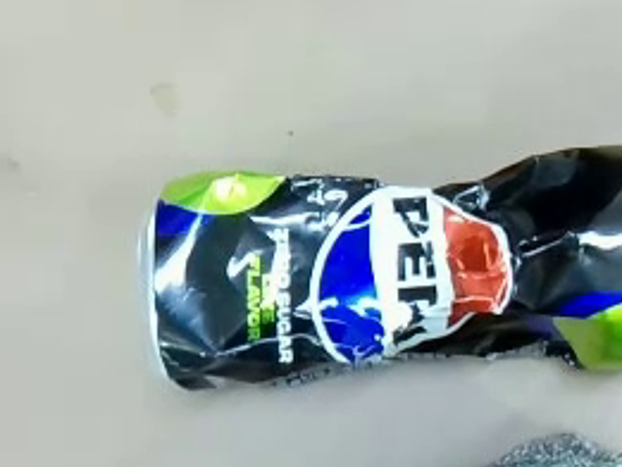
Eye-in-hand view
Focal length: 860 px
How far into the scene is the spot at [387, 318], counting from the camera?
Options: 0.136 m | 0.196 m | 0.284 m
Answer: 0.196 m
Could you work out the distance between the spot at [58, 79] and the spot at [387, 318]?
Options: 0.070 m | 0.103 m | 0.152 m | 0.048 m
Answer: 0.152 m
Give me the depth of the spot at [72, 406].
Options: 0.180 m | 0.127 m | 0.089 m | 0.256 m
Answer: 0.256 m
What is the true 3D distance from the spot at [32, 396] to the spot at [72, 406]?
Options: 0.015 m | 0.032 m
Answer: 0.015 m
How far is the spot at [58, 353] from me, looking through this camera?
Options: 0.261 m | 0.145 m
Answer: 0.261 m
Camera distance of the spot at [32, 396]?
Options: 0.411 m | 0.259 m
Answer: 0.259 m
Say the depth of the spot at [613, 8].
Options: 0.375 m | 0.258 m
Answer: 0.258 m
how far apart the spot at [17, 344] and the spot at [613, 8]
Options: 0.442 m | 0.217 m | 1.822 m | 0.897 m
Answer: 0.217 m
